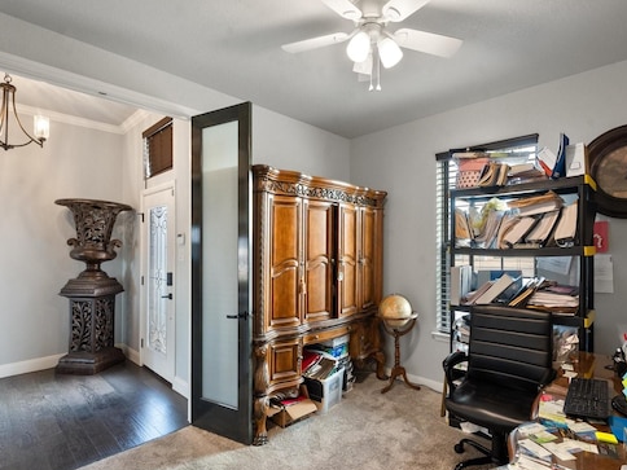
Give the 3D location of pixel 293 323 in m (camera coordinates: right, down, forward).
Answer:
(-0.15, 0.74, 2.92)

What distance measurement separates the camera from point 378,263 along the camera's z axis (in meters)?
3.81

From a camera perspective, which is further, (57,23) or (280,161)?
(280,161)

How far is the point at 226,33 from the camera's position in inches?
88.2

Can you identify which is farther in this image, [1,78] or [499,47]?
[1,78]

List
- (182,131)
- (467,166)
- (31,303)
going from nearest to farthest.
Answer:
(467,166) → (182,131) → (31,303)

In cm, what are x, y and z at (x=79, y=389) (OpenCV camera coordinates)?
(-233, 156, 370)

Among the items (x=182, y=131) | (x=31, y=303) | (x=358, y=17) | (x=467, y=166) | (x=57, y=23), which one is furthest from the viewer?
(x=31, y=303)

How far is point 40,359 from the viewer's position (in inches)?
169

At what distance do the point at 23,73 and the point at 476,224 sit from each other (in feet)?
10.1

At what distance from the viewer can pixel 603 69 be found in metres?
2.42

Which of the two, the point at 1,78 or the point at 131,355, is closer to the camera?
the point at 1,78

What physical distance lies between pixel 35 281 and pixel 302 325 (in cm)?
341

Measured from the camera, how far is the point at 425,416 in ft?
9.36

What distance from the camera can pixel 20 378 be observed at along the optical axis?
158 inches

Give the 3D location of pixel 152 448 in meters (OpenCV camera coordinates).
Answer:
(-1.13, 1.52, 2.56)

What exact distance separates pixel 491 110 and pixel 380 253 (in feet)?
5.73

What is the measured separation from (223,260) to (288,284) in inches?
21.6

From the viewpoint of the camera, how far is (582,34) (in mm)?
2044

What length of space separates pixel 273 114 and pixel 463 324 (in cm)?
261

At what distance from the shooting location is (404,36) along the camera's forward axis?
71.1 inches

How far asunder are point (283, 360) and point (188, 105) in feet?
7.12

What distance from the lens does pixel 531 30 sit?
2.03 metres
